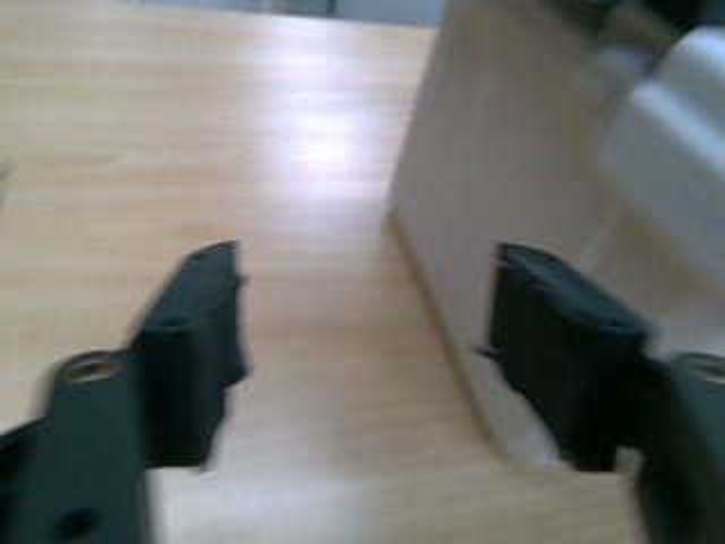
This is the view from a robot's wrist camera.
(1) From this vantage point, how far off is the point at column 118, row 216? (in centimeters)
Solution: 22.8
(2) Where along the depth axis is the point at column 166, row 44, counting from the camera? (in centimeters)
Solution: 34.1
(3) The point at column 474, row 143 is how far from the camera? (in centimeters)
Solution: 19.6
